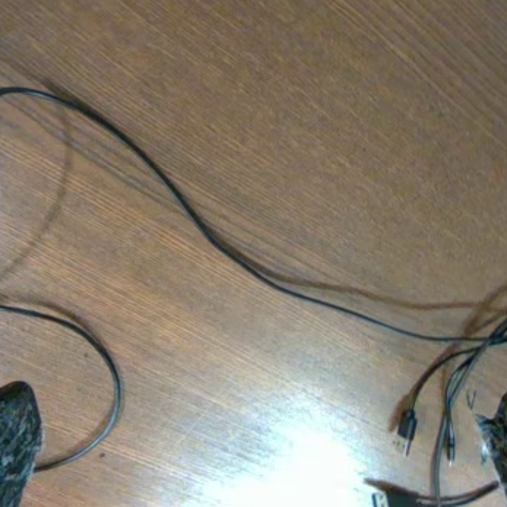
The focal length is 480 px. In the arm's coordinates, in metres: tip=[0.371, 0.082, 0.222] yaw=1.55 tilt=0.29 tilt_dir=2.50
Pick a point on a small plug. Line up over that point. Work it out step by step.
Small plug: at (409, 420)
Spot straight below the gripper: (215, 220)
Gap right in the picture ≈ 0.153 m
Gap up in the picture ≈ -0.169 m
Picture right, in the arm's axes = (cos(yaw), sin(yaw)) = (cos(1.55), sin(1.55)) = (0.021, 1.000)
Picture up, in the arm's axes = (-sin(yaw), cos(yaw)) = (-1.000, 0.021)
Move = gap right * picture right + gap up * picture up = 0.153 * (0.021, 1.000) + (-0.169) * (-1.000, 0.021) = (0.172, 0.149) m
New position = tip + move = (0.371, 0.082) + (0.172, 0.149) = (0.543, 0.231) m
Distance to move = sqrt(0.172^2 + 0.149^2) = 0.228 m
Lined up before the move (within 0.02 m)? 0.228 >= 0.02, so no
